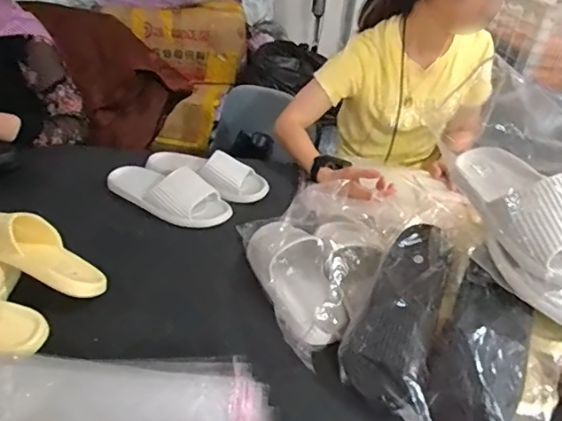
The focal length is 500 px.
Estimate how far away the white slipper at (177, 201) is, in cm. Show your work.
Edge pixels: (121, 166), (223, 223)
Actual size parallel to the image plane ≈ 23.3 cm
Apparent size = √((223 - 121)² + (223 - 166)²) = 117 px
Depth = focal length × actual size / apparent size = 500 × 23.3 / 117 = 99.6 cm
